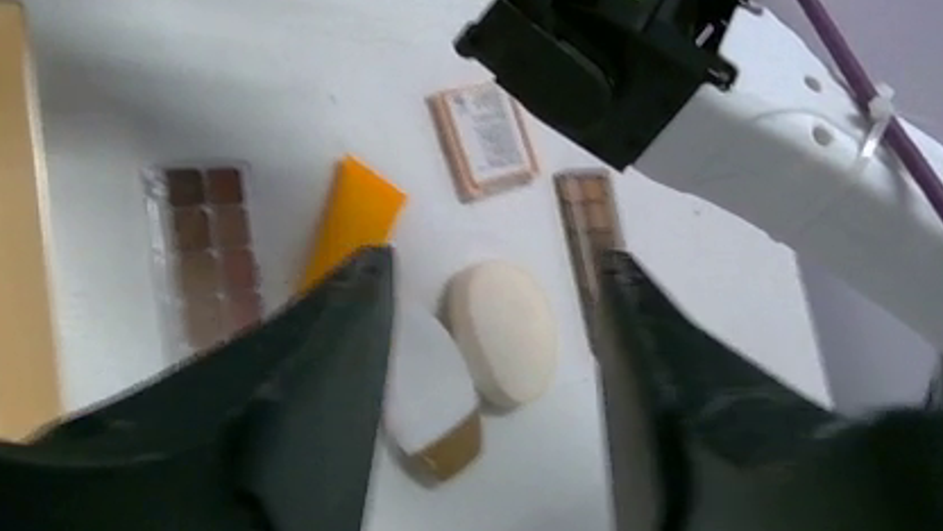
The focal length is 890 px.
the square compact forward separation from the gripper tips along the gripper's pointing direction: 294 millimeters.
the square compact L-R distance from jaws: Left: 20 millimeters.
